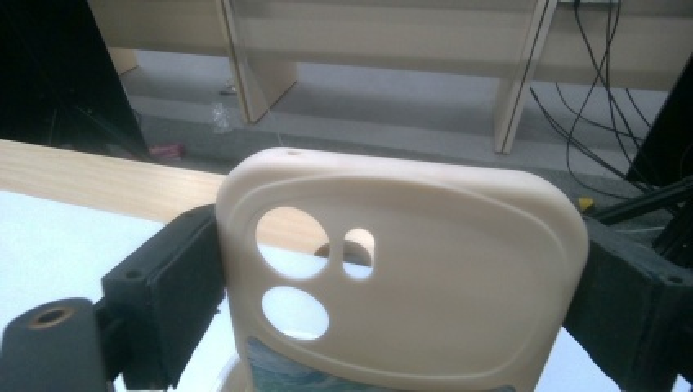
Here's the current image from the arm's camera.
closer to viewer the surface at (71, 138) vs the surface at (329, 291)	the surface at (329, 291)
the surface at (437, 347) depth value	82 mm
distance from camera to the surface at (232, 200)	81 mm
